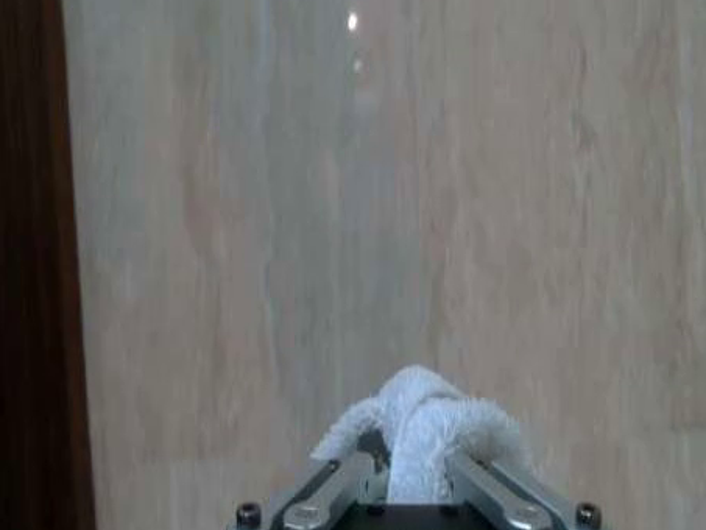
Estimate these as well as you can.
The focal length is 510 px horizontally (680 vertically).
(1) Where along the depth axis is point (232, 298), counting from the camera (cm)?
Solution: 38.3 cm
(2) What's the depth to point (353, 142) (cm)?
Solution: 38.0 cm
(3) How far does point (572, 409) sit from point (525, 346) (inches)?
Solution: 2.0 in
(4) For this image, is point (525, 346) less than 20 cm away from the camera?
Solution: No
